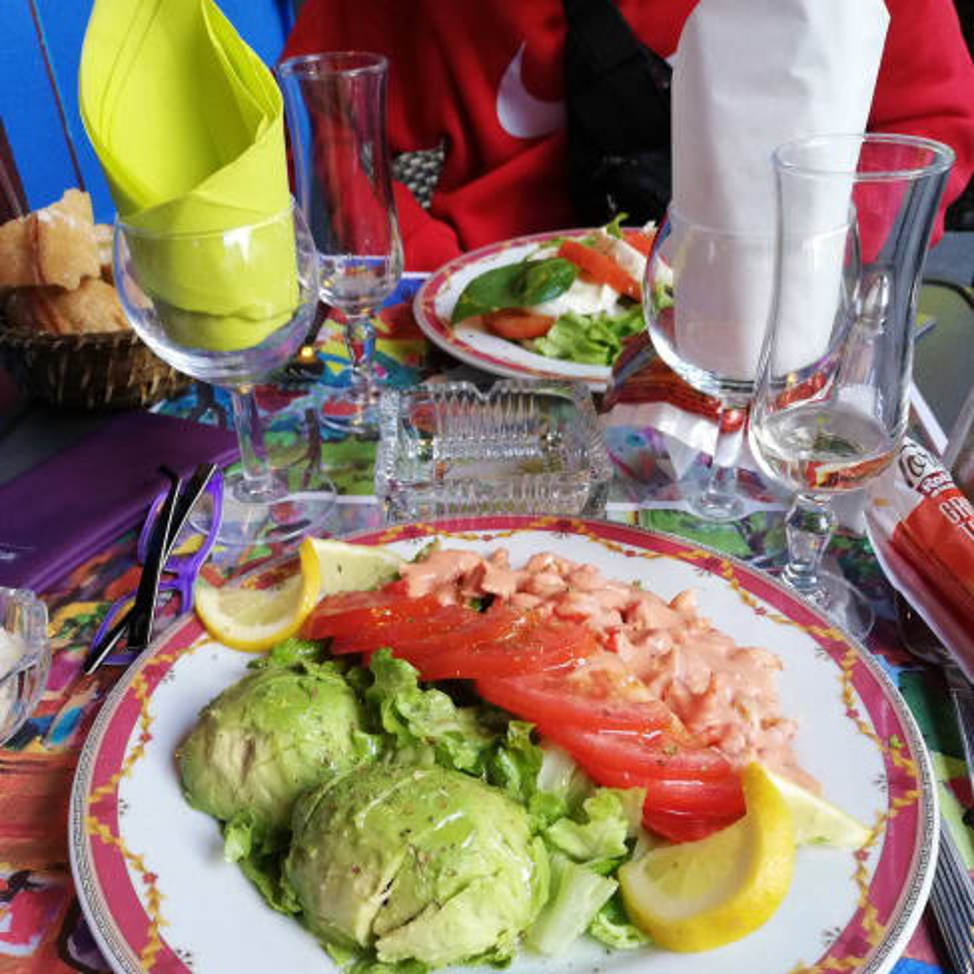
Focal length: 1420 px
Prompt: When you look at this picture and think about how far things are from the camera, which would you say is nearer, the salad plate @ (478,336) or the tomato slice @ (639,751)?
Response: The tomato slice.

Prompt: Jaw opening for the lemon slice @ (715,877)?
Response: 3.1 centimetres.

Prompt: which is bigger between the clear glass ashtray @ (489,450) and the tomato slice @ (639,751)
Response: The clear glass ashtray.

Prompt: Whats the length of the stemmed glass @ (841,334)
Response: 16.4 centimetres.

